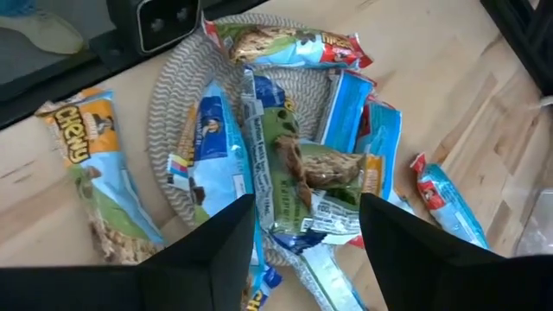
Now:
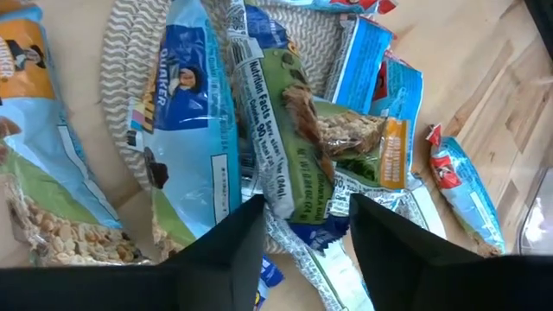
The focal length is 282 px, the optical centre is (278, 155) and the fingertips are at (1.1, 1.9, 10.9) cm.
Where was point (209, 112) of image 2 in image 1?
[227, 147]
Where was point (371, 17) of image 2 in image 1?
[354, 70]
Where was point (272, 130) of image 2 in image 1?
[264, 168]
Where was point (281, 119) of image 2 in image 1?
[271, 160]
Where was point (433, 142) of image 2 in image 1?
[416, 169]
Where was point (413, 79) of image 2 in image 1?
[392, 118]
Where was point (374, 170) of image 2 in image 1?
[355, 196]
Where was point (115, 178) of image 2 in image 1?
[157, 206]
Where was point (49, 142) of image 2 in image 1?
[117, 181]
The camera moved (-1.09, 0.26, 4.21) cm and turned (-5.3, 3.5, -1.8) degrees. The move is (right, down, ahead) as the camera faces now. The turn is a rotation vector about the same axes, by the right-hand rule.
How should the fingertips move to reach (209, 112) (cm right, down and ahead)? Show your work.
Same point in image 1: (227, 147)
Lens distortion: small
With the camera's turn undone = (227, 147) rotated by (5.3, -3.5, 1.8) degrees = (209, 119)
Disparity in y = 119 − 112 = 7 px, too small to triangulate
Depth ≈ 9.2 cm
Right of the camera = (x − centre x) × depth ÷ focal length = (209 − 278) × 9.2 ÷ 282 = -2.3 cm
Down from the camera = (y − centre y) × depth ÷ focal length = (112 − 155) × 9.2 ÷ 282 = -1.4 cm
Offset = (right, down, depth) − fingertips = (-2.3, -1.4, 9.2) − (1.1, 1.9, 10.9) = (-3.4, -3.3, -1.7) cm
Is that point where the fingertips would close? no
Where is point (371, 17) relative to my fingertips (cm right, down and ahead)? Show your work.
Same point in image 1: (354, 70)
Lens distortion: small
With the camera's turn undone = (354, 70) rotated by (5.3, -3.5, 1.8) degrees = (341, 44)
Disparity in x = 341 − 371 = -30 px
Pixels from centre = 341 − 278 = 63 px
Depth = (focal length × move right − pixels from centre × move ahead) ÷ disparity = (282 × (-1.09) − 63 × 4.21) ÷ (-30) = (-307.38 − 265.23) ÷ (-30) = -572.61 ÷ (-30) = 19.1 cm
Right of the camera ≈ 6.3 cm
Down from the camera ≈ -9.5 cm
Offset = (right, down, depth) − fingertips = (6.3, -9.5, 19.1) − (1.1, 1.9, 10.9) = (5.2, -11.4, 8.2) cm
Is that point where the fingertips would close? no
